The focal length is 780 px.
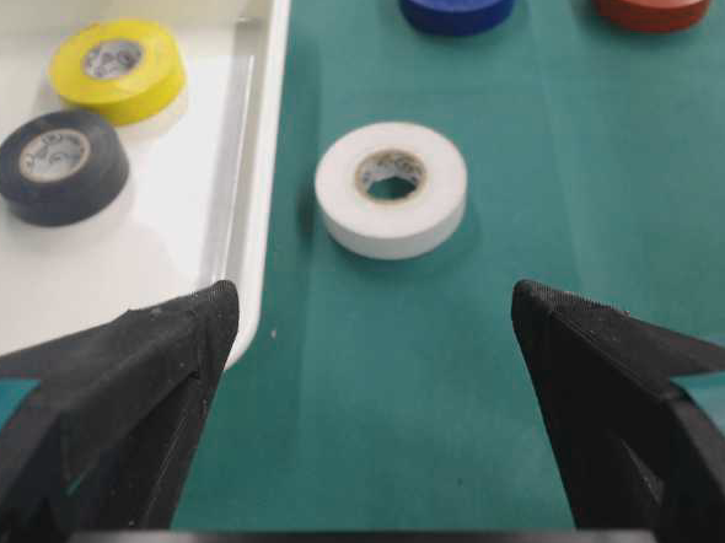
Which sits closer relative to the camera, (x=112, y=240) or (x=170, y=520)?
(x=170, y=520)

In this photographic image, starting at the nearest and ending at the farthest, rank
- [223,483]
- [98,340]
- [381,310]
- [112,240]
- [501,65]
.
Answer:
[98,340], [223,483], [381,310], [112,240], [501,65]

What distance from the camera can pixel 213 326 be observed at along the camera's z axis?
0.15 meters

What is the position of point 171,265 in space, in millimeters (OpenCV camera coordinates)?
(-96, -3, 391)

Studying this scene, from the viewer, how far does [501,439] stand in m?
0.33

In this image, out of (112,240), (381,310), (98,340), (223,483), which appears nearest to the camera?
(98,340)

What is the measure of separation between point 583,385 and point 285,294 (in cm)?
26.3

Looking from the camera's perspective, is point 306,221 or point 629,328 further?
point 306,221

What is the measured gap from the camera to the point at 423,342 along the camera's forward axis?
1.179 feet

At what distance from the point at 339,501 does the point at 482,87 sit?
0.821 ft

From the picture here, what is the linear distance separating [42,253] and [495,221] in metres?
0.23

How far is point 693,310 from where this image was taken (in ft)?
1.18

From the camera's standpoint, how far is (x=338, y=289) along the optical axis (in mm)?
379

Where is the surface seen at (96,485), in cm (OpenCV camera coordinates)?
(-4.2, 3.4, 12.5)

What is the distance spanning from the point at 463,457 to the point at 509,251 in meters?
0.11

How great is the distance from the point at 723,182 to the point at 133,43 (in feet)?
1.10

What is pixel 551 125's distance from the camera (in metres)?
0.43

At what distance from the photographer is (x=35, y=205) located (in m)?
0.39

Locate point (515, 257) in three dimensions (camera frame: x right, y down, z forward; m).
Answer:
(0.075, -0.007, 0.382)

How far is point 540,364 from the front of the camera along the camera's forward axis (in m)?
0.15

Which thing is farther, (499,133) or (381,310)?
(499,133)

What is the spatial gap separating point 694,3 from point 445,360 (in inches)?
10.57

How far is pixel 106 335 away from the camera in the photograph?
12.1 cm
